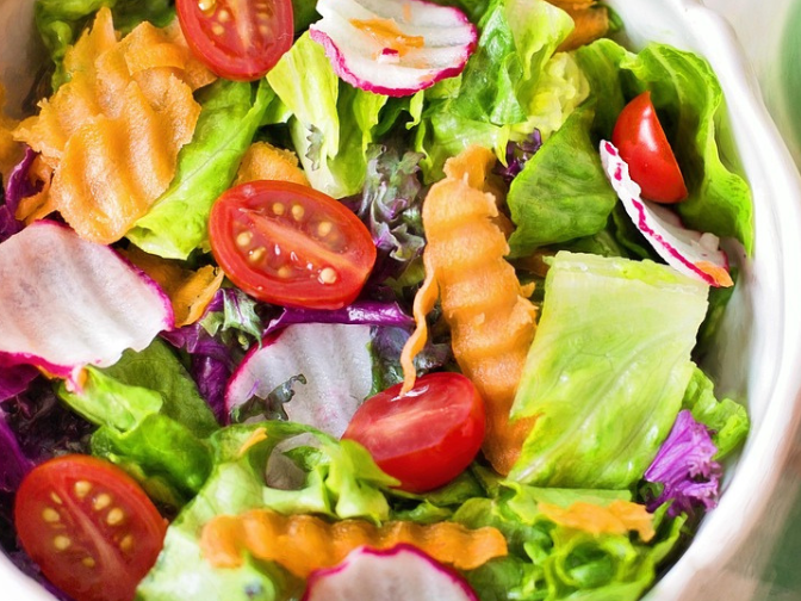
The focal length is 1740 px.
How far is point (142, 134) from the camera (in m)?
0.326
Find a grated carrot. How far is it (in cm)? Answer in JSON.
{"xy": [340, 539], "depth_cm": 29.7}
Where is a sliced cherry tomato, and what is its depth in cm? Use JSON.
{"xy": [291, 245], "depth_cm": 32.1}
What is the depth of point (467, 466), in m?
0.323
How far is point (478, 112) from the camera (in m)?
0.335
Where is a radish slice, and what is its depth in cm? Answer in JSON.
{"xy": [59, 302], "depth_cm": 32.2}
